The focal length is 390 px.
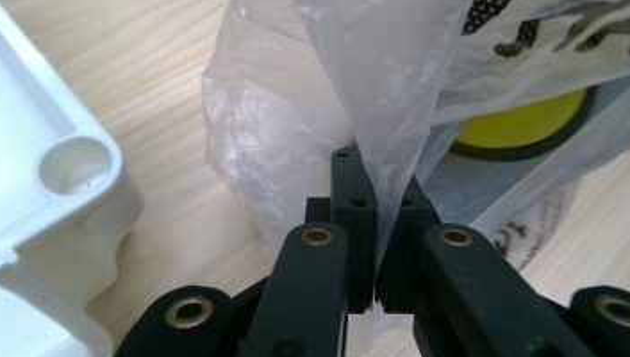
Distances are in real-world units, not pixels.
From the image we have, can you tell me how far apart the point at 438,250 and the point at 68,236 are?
0.086 meters

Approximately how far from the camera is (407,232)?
82mm

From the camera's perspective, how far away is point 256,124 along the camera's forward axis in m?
0.121

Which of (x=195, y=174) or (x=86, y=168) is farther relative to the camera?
(x=195, y=174)

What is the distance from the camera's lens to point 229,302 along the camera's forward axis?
0.063 metres

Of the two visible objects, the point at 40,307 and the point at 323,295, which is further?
the point at 40,307

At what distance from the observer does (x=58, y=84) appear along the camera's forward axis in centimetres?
10.3

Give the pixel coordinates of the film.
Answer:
(388, 45)

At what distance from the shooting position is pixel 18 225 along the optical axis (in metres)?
0.085

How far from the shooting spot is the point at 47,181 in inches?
3.67

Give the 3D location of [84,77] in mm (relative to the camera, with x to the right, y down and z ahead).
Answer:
(-115, -51, 200)

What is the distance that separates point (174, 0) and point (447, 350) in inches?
9.32

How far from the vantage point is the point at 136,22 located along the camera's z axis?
22.0 centimetres

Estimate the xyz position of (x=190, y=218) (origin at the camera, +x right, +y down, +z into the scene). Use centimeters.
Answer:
(-5.4, 1.8, 17.3)

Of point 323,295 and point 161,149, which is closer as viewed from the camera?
point 323,295

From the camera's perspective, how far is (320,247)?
0.237 feet

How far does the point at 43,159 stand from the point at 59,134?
0.103 metres

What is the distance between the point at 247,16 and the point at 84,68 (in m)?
0.120
